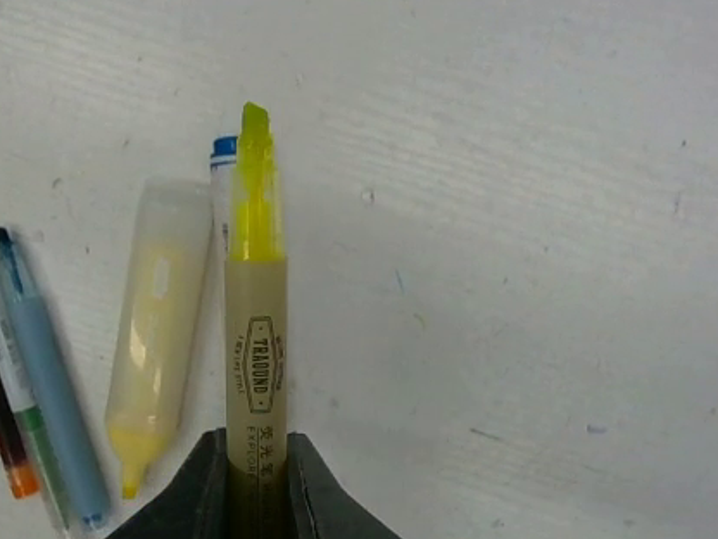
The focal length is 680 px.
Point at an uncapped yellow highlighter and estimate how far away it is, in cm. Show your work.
Location: (256, 292)
Edges: (226, 386), (285, 386)
Size in the image = 285 - 226 = 59 px
True size ~ 1.0 cm
Distance = focal length * true size / size in the image = 680 * 1.0 / 59 = 11.5 cm
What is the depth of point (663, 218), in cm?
19.5
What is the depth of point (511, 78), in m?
0.196
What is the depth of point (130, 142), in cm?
21.6
